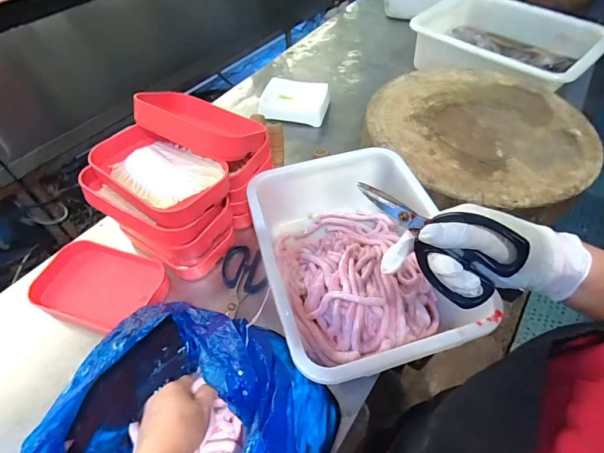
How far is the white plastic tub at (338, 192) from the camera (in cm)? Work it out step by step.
Edge pixels: (333, 155), (404, 364)
True size across the view ≈ 32.7 cm
Size in the image = √((404 - 333)² + (364 - 155)²) = 221 px
Focal length ≈ 340 px
Distance from the camera = focal length · true size / size in the image = 340 · 32.7 / 221 = 50.3 cm
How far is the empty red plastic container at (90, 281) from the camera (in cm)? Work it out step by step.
Edge pixels: (45, 267), (160, 302)
True size across the view ≈ 18.9 cm
Size in the image = √((160 - 45)² + (302 - 267)²) = 120 px
Distance from the camera = focal length · true size / size in the image = 340 · 18.9 / 120 = 53.5 cm
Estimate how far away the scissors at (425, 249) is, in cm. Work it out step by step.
Edge pixels: (365, 196), (527, 241)
True size across the view ≈ 17.1 cm
Size in the image = √((527 - 365)² + (241 - 196)²) = 168 px
Distance from the camera = focal length · true size / size in the image = 340 · 17.1 / 168 = 34.6 cm
